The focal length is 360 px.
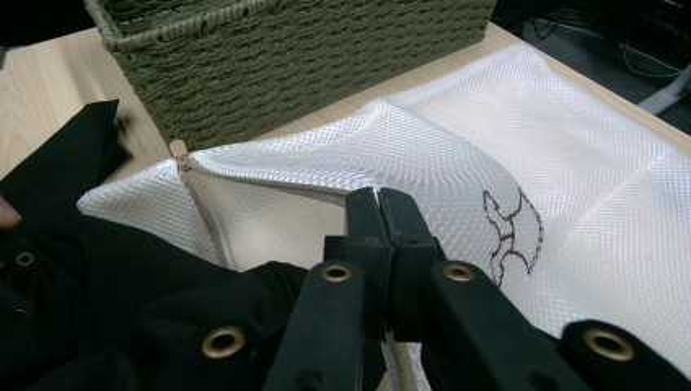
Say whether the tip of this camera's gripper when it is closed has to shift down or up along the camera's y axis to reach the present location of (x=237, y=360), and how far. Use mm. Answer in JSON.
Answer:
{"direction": "down", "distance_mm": 19}

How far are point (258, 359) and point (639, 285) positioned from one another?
291mm

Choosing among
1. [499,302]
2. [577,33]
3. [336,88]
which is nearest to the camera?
[499,302]

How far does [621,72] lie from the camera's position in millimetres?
1291

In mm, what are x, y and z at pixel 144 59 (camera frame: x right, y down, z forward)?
(-128, -87, 225)

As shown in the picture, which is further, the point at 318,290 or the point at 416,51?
the point at 416,51

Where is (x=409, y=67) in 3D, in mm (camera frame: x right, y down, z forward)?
(70, -138, 382)

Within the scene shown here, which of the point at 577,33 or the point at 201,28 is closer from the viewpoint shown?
the point at 201,28

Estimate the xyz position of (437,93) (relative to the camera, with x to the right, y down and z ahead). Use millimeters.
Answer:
(95, -104, 363)

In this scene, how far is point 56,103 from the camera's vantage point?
1.162 ft

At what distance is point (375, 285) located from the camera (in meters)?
0.081

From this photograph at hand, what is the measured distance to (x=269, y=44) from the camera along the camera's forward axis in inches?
10.57

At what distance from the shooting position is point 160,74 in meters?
0.237

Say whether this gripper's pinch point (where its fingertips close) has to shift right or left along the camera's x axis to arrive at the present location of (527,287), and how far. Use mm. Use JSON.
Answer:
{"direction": "right", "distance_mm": 113}

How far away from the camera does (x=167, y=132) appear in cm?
27.1

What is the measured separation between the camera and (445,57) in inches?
15.89

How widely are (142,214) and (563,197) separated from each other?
1.028 feet

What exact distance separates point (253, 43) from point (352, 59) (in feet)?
0.334

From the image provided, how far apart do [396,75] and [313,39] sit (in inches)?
4.88

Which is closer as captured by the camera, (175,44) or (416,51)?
(175,44)

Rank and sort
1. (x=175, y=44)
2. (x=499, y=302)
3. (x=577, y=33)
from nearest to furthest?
(x=499, y=302) → (x=175, y=44) → (x=577, y=33)

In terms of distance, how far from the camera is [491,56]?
1.261ft

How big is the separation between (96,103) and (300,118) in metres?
0.192

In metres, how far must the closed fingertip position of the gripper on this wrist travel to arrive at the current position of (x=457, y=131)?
0.256

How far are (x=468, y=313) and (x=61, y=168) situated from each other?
0.343 m

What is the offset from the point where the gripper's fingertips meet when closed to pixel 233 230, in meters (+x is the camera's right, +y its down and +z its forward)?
(-0.082, 0.017, 0.120)

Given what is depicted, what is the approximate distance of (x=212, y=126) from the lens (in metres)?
0.292
